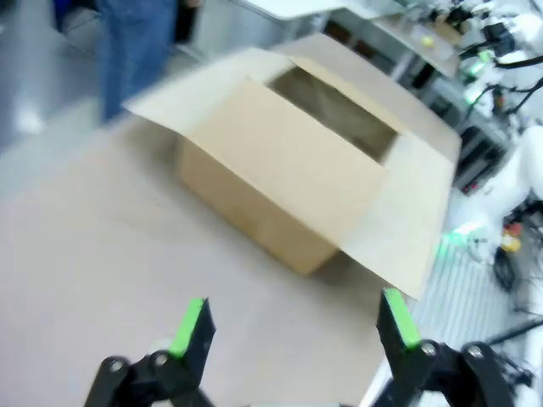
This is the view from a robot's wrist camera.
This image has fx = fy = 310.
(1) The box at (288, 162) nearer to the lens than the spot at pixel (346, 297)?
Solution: Yes
